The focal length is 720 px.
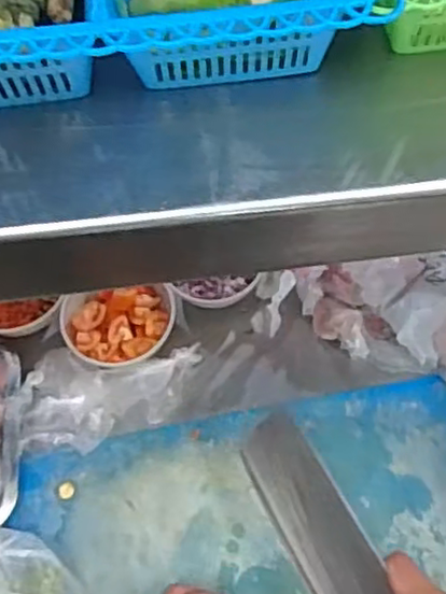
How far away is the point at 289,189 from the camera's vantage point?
0.923 ft

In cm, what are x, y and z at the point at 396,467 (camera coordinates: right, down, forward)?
(16.0, 15.4, 67.0)

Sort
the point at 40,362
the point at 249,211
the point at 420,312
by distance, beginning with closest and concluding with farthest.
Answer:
1. the point at 249,211
2. the point at 420,312
3. the point at 40,362

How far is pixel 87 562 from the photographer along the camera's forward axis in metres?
0.65

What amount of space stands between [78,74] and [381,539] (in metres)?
0.50

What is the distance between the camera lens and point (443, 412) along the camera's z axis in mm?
692

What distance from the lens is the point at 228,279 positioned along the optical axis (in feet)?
2.44

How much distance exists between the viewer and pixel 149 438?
692 millimetres

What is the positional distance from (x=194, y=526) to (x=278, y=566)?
0.08m

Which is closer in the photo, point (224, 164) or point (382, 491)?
point (224, 164)

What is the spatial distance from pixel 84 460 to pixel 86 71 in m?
0.46

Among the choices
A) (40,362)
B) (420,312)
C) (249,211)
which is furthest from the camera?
(40,362)

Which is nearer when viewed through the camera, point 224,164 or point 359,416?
point 224,164

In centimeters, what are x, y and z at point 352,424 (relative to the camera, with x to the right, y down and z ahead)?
(12.3, 11.8, 68.7)

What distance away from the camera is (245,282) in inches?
29.30

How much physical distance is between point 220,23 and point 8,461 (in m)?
0.52

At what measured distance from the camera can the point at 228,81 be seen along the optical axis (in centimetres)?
30.2

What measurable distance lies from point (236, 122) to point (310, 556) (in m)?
0.36

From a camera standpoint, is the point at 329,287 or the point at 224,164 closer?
the point at 224,164

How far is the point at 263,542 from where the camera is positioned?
65.0 centimetres

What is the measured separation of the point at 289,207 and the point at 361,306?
1.473ft

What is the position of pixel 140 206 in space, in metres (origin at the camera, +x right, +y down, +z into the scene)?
(-0.032, -0.036, 0.281)

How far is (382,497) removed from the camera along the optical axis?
0.66m
